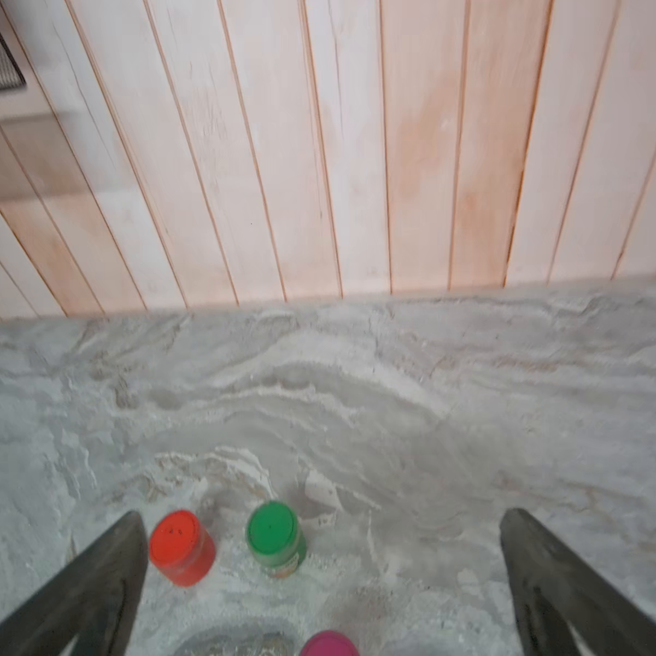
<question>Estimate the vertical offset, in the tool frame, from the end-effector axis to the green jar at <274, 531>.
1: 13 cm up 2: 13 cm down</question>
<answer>2: 13 cm down</answer>
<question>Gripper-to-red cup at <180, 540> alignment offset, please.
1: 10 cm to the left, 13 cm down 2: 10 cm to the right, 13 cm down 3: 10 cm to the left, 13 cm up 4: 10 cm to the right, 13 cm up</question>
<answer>1: 10 cm to the left, 13 cm down</answer>
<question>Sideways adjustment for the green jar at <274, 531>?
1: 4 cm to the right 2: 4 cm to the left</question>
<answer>2: 4 cm to the left</answer>
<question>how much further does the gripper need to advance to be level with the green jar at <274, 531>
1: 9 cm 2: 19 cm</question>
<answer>1: 9 cm</answer>
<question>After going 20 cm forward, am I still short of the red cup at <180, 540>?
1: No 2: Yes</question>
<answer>1: No</answer>
